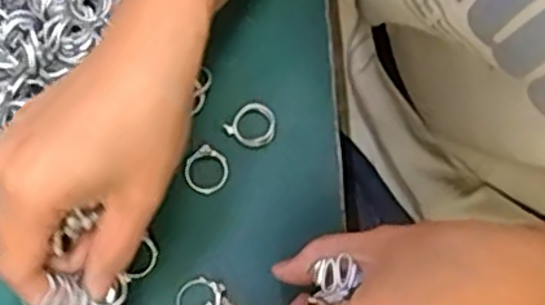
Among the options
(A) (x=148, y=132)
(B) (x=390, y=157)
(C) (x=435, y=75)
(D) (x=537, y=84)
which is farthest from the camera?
(B) (x=390, y=157)

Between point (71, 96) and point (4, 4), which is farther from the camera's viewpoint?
point (4, 4)

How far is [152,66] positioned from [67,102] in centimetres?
3.5

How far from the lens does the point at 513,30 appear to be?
0.815 feet

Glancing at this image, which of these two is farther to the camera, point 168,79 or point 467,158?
point 467,158

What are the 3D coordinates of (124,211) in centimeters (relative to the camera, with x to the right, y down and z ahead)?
(-5.8, 2.3, 29.3)

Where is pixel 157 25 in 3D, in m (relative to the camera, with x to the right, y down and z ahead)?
(-0.045, -0.050, 0.294)

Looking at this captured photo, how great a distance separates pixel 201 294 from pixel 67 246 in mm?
72

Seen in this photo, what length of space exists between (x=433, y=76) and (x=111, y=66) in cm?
17.4

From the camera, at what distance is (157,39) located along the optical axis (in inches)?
11.45

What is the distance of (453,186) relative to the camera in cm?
44.8

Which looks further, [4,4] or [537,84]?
[4,4]

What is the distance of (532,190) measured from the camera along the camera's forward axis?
383mm

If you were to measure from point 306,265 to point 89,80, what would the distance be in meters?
0.117

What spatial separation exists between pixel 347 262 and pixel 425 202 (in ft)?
0.502

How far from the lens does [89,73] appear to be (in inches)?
11.39

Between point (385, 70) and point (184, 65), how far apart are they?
0.735 ft

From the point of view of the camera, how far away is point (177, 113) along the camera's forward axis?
0.290 metres

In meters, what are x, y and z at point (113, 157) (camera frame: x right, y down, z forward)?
(-0.060, 0.002, 0.282)

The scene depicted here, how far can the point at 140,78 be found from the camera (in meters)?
0.285

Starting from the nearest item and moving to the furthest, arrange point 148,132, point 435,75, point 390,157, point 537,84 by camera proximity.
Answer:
point 537,84 → point 148,132 → point 435,75 → point 390,157

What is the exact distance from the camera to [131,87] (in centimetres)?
28.3

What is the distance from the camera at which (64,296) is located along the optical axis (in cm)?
30.2
